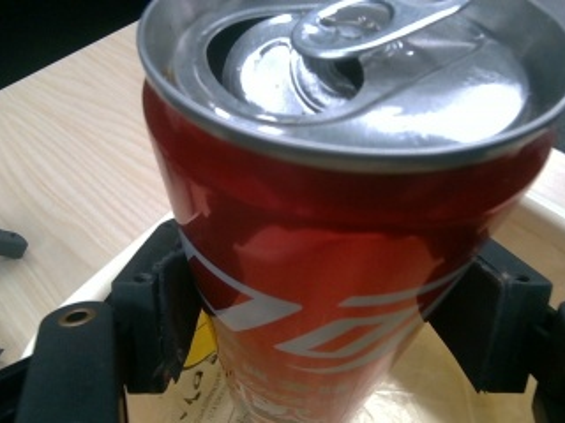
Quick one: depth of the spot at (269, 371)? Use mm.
I'd estimate 85 millimetres.
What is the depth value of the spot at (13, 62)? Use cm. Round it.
Maybe 67 centimetres.
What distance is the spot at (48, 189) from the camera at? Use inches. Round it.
I'd estimate 13 inches.
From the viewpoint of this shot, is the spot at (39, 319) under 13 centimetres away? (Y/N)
N
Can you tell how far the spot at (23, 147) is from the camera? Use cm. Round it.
36 centimetres from the camera.
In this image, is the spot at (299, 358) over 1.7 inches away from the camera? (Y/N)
Y
